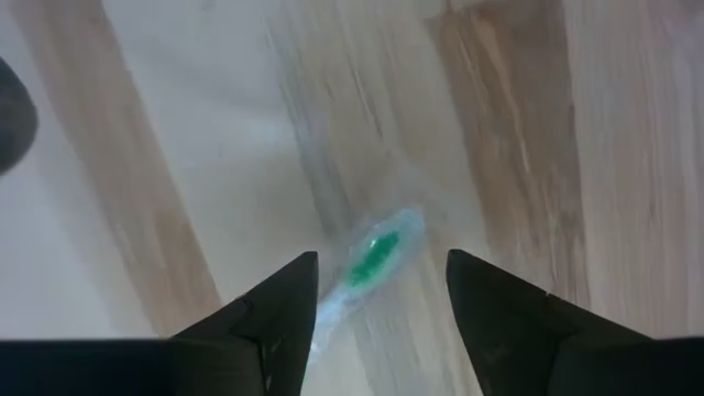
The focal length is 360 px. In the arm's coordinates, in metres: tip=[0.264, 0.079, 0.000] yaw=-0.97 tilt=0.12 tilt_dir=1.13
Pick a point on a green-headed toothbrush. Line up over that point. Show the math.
Green-headed toothbrush: pixel (374, 255)
Where the gripper would land: (386, 247)
Error right in the image ~ -0.004 m
Error up in the image ~ -0.003 m
Image right, in the arm's axes = (cos(yaw), sin(yaw)) = (cos(-0.97), sin(-0.97)) = (0.565, -0.825)
Image up, in the arm's axes = (-sin(yaw), cos(yaw)) = (0.825, 0.565)
Move = error right * image right + error up * image up = -0.004 * (0.565, -0.825) + (-0.003) * (0.825, 0.565) = (-0.005, 0.002) m
Goal = tip + move = (0.264, 0.079) + (-0.005, 0.002) = (0.259, 0.081) m
Distance to move = sqrt((-0.005)**2 + 0.002**2) = 0.005 m
Lined up before the move (within 0.02 m)? 0.005 < 0.02, so yes
